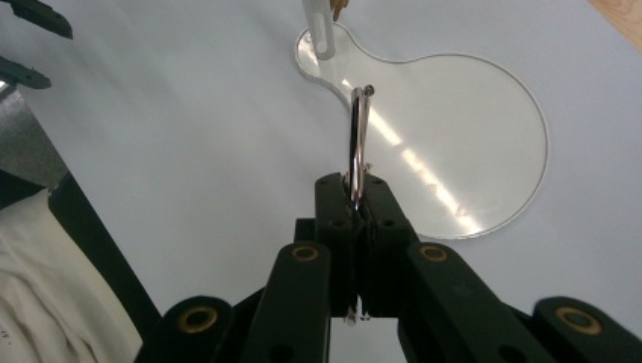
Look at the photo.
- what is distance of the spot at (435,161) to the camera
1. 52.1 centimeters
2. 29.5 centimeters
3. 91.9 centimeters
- 2
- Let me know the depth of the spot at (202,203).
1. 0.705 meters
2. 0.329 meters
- 2
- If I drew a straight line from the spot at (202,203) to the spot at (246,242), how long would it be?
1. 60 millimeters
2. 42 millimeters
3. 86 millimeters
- 1
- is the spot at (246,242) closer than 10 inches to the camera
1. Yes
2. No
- 2
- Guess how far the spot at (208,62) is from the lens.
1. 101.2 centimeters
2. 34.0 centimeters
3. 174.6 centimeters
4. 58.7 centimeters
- 2
